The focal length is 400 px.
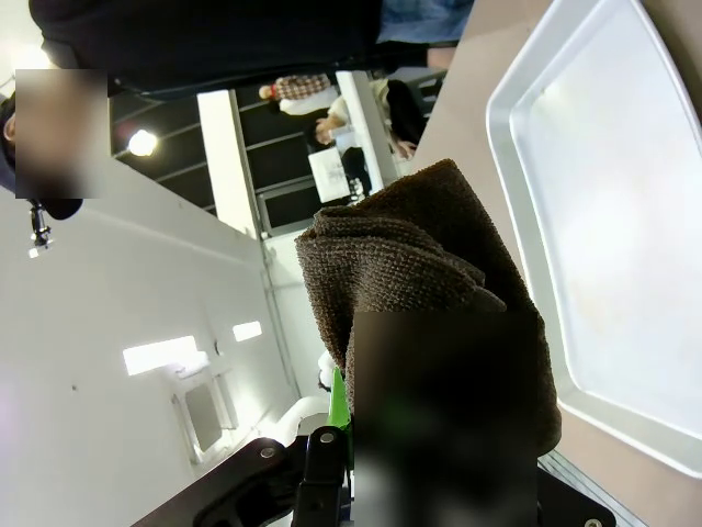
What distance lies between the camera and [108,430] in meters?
1.850

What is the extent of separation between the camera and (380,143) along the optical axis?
1961mm

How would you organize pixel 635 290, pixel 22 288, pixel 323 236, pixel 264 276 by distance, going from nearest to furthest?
pixel 323 236
pixel 635 290
pixel 22 288
pixel 264 276

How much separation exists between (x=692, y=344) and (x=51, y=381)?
7.365 ft

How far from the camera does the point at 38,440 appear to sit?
1.324 metres

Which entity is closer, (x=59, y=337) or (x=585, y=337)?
(x=585, y=337)

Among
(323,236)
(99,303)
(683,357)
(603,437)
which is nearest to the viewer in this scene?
(323,236)

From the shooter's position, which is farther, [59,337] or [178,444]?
[178,444]

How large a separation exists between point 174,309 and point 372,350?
3328mm

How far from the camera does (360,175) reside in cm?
222.5

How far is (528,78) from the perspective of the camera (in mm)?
337

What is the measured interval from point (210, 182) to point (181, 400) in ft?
12.269

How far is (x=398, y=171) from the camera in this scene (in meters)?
2.002

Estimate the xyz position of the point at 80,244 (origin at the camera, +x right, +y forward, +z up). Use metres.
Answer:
(-1.651, 2.059, 0.165)

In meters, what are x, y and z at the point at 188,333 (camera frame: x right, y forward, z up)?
(-1.385, 3.199, -0.527)

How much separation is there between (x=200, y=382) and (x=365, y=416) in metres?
3.415

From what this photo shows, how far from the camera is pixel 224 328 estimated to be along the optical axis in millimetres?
3954

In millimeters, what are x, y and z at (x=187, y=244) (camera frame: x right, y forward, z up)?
(-1567, 3618, 259)

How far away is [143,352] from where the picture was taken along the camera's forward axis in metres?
2.453

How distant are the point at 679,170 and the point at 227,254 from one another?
4.784 metres

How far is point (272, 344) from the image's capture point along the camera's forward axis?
5431 millimetres

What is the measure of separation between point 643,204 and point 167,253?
3.452 meters
